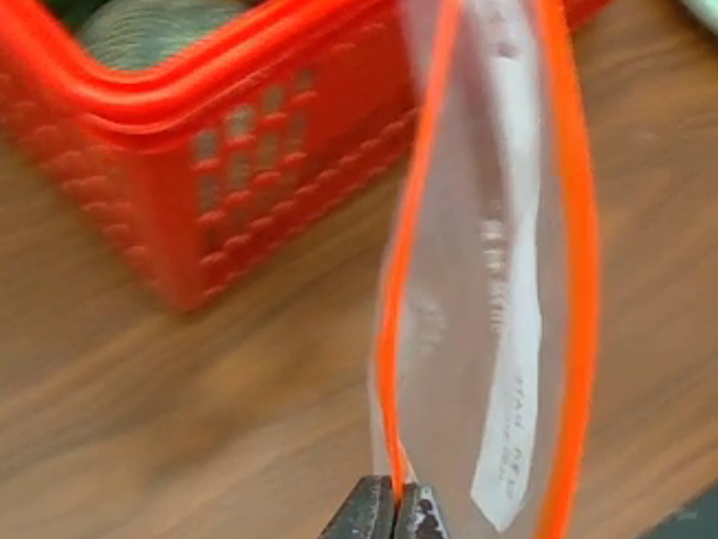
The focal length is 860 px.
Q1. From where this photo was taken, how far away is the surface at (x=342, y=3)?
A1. 27.6 cm, roughly.

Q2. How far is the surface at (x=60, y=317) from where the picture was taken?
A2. 45.8 cm or so.

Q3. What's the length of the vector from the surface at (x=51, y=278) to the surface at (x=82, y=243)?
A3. Roughly 2.5 cm.

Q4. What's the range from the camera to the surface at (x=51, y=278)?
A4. Its depth is about 46.7 cm.

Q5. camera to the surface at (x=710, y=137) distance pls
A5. Roughly 57.4 cm from the viewpoint.

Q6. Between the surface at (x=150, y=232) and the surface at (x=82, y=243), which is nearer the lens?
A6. The nearer one is the surface at (x=150, y=232).

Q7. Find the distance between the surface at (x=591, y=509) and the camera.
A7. That's 44.9 cm.

